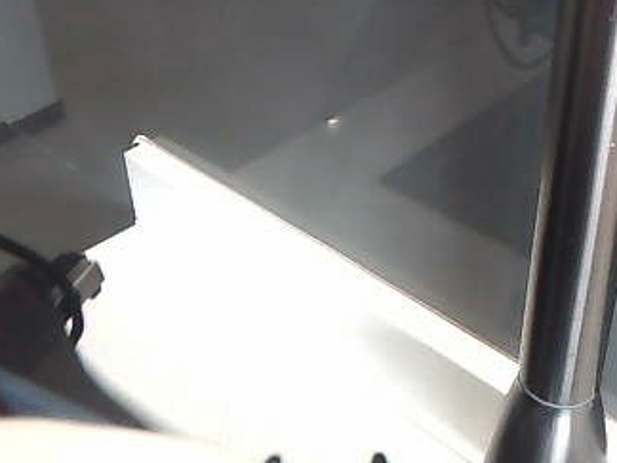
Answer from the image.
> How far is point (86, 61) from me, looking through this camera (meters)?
0.545
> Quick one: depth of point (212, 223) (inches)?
19.5
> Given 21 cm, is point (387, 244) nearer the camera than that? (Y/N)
N
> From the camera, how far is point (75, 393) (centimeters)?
24.8
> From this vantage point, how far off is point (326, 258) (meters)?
0.444
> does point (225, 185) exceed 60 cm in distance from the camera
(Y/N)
N
